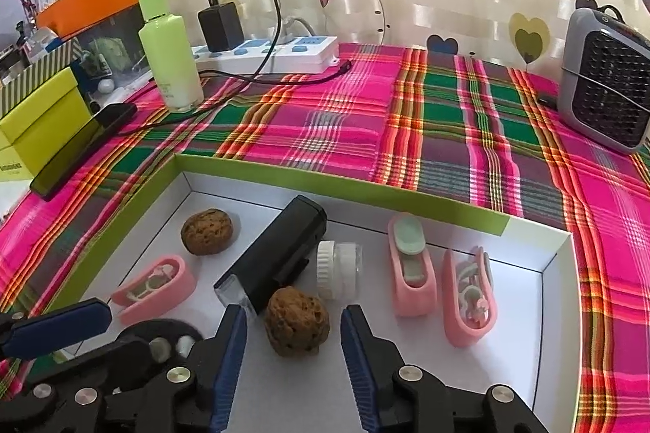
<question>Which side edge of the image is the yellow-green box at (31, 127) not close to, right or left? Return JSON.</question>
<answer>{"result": "right"}</answer>
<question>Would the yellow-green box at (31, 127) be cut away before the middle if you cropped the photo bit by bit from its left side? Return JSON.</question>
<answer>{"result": "yes"}</answer>
